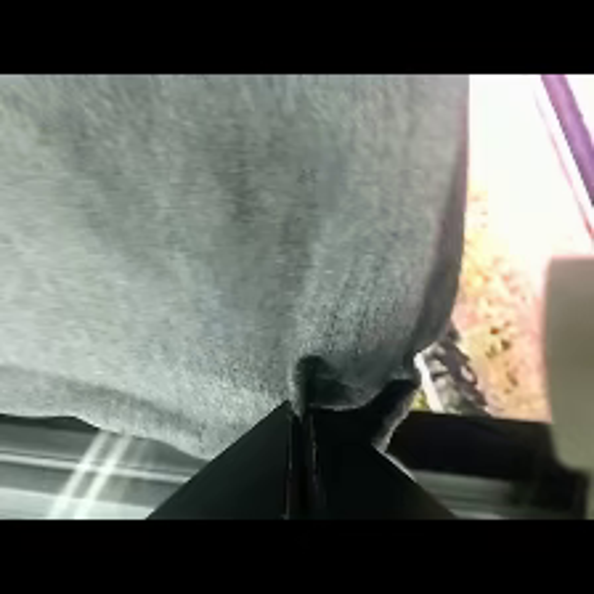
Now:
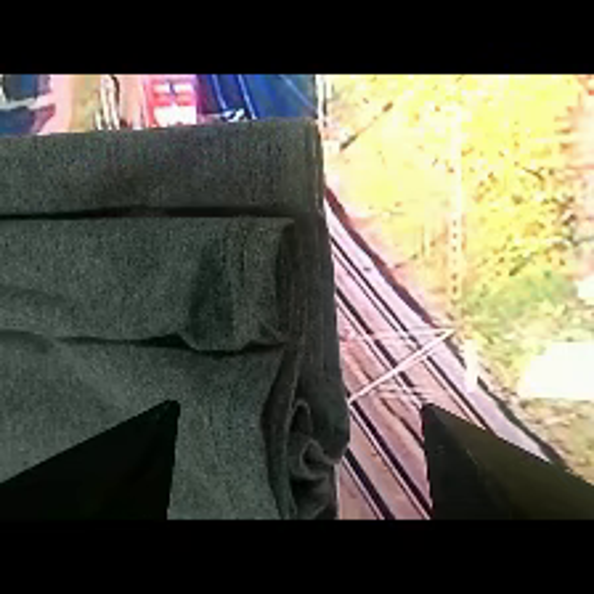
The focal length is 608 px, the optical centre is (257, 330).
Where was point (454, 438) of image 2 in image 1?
on the gripper
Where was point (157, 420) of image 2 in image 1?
on the gripper
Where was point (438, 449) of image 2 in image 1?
on the gripper
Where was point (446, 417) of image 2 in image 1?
on the gripper
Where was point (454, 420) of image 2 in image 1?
on the gripper
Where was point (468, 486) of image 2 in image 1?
on the gripper
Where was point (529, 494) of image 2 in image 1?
on the gripper
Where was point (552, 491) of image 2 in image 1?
on the gripper
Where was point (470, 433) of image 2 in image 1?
on the gripper
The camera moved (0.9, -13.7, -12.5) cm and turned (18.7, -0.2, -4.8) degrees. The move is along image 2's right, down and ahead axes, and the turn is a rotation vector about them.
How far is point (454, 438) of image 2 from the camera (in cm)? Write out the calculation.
Match in image 1: it moves with the camera, so can't triangulate
Estimated depth ≈ 14.8 cm
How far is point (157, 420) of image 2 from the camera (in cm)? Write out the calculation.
Match in image 1: it moves with the camera, so can't triangulate
Estimated depth ≈ 15.0 cm
